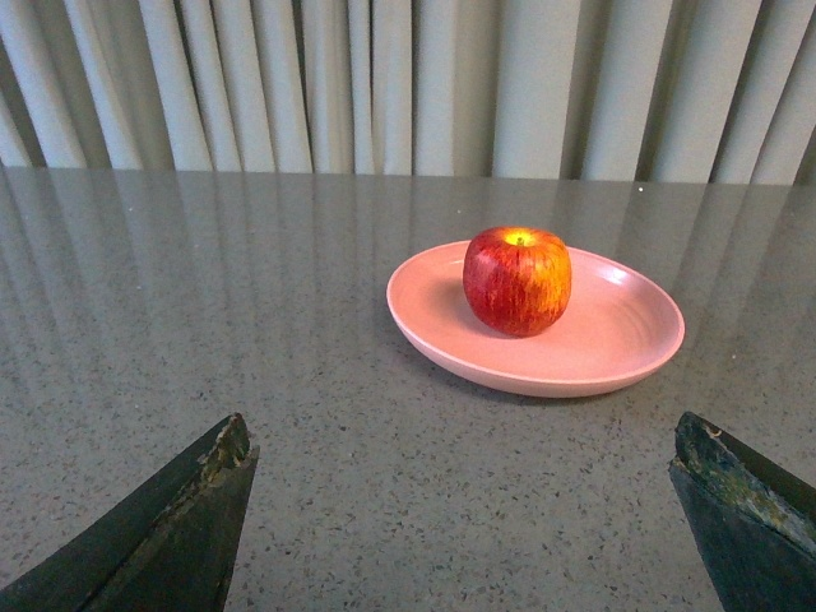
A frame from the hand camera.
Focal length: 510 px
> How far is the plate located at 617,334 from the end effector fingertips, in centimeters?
About 27.6 cm.
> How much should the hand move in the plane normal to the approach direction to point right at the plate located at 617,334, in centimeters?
13.3 cm right / 11.5 cm down.
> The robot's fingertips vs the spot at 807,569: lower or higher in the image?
Higher.
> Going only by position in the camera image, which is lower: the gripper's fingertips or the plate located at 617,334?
The gripper's fingertips.
